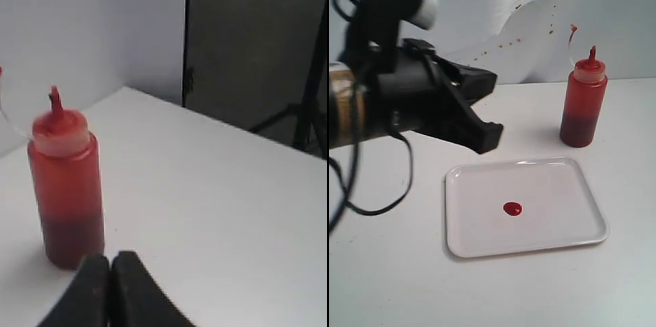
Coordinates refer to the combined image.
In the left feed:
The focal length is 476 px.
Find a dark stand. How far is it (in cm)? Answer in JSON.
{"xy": [324, 56], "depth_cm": 137.9}
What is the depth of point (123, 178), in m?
0.640
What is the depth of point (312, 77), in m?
1.411
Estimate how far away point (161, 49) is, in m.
0.813
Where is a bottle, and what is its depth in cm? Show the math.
Location: (65, 195)
Endpoints: (33, 183), (99, 172)
Apparent size = √((99 − 33)² + (183 − 172)²) = 67 px
True size ≈ 6.3 cm
Depth = focal length × true size / apparent size = 476 × 6.3 / 67 = 44.8 cm
